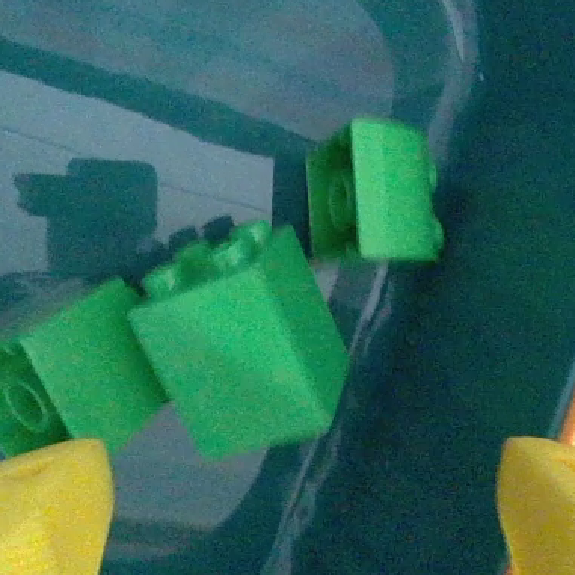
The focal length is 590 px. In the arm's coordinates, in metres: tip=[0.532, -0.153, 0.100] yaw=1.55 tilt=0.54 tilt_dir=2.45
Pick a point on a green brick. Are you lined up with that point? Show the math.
Green brick: at (240, 358)
Spot straight below the gripper: (250, 412)
Offset right in the picture ~ -0.001 m
Offset up in the picture ~ 0.011 m
Picture right, in the arm's axes = (cos(yaw), sin(yaw)) = (cos(1.55), sin(1.55)) = (0.021, 1.000)
Picture up, in the arm's axes = (-sin(yaw), cos(yaw)) = (-1.000, 0.021)
Move = offset right * picture right + offset up * picture up = -0.001 * (0.021, 1.000) + 0.011 * (-1.000, 0.021) = (-0.011, -0.001) m
Goal = tip + move = (0.532, -0.153) + (-0.011, -0.001) = (0.521, -0.154) m
Length of the move = sqrt((-0.011)**2 + (-0.001)**2) = 0.011 m
Lined up (within 0.02 m)? 0.011 < 0.02, so yes
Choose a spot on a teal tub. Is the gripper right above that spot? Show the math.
Teal tub: at (550, 184)
Spot straight below the gripper: (250, 412)
Offset right in the picture ~ 0.070 m
Offset up in the picture ~ 0.047 m
Picture right, in the arm's axes = (cos(yaw), sin(yaw)) = (cos(1.55), sin(1.55)) = (0.021, 1.000)
Picture up, in the arm's axes = (-sin(yaw), cos(yaw)) = (-1.000, 0.021)
Move = offset right * picture right + offset up * picture up = 0.070 * (0.021, 1.000) + 0.047 * (-1.000, 0.021) = (-0.046, 0.071) m
Goal = tip + move = (0.532, -0.153) + (-0.046, 0.071) = (0.486, -0.082) m
Length of the move = sqrt((-0.046)**2 + 0.071**2) = 0.085 m
Lined up (within 0.02 m)? 0.085 >= 0.02, so no
